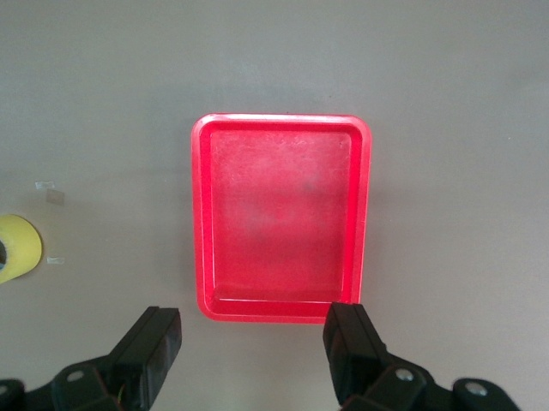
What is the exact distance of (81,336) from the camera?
0.60 metres

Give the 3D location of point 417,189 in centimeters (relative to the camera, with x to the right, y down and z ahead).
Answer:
(22.2, -2.7, 52.3)

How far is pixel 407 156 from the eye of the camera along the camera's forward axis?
1.684 ft

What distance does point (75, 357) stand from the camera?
609 millimetres

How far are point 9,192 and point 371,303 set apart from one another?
0.64m

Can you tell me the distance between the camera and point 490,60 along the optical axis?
48.2 cm

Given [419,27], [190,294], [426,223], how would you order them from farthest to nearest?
[190,294]
[426,223]
[419,27]

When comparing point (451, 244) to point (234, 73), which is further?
point (451, 244)

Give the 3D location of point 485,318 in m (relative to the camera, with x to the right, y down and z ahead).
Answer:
(0.360, 0.192, 0.565)

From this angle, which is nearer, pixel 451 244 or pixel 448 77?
pixel 448 77

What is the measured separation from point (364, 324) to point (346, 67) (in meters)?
0.43

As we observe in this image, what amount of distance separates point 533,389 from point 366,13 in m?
0.70

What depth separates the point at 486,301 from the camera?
55.9 cm

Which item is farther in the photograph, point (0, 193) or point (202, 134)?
point (0, 193)

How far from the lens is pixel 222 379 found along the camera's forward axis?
0.61 m

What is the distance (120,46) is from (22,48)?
150 mm

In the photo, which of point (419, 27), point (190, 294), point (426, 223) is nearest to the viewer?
point (419, 27)

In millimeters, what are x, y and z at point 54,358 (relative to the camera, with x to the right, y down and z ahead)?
(-411, 281, 608)

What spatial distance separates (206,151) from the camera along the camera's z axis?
1.669 feet

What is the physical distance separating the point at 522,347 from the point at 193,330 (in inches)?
22.74

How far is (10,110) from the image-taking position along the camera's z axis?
51.8cm

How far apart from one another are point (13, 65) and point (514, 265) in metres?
0.86

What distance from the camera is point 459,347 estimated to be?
0.58m
